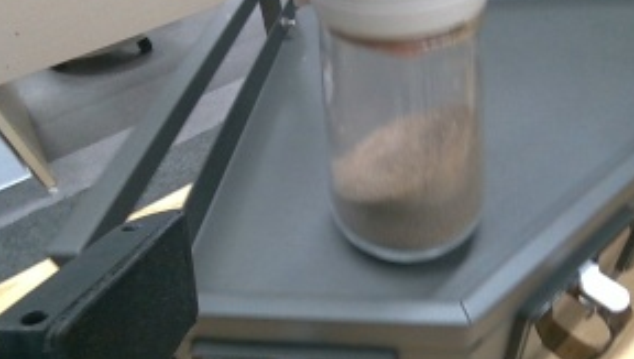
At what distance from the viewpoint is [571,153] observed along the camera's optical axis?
0.238 meters

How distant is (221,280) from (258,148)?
0.300ft

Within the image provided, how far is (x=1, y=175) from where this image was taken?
57.24 inches

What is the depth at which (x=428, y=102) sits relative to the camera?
174 millimetres

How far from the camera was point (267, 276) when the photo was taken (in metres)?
0.224

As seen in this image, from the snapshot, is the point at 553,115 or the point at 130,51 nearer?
the point at 553,115

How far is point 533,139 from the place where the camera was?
0.818 ft

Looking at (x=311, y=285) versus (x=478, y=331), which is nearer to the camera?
(x=478, y=331)

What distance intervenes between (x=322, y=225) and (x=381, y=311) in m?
0.083

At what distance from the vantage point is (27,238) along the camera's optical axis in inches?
54.47

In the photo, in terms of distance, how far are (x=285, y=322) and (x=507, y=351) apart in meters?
0.099

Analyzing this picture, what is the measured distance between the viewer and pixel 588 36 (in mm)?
305

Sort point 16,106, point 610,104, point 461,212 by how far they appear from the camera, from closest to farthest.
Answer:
point 461,212, point 610,104, point 16,106

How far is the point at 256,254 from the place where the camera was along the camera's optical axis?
235mm

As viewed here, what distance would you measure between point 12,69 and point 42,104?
0.640 metres

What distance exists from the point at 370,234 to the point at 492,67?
0.160m

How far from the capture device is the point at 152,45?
2149 mm

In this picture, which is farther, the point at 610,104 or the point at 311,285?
the point at 610,104

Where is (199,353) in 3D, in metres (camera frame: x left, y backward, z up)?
(0.046, -0.190, -0.068)

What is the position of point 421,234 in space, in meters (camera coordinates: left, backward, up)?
(-0.045, -0.203, -0.024)

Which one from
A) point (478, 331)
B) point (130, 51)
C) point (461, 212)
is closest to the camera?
point (478, 331)

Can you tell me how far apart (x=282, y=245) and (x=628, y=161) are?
0.162 metres

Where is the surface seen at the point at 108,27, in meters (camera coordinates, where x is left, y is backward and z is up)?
(0.572, -1.406, 0.420)
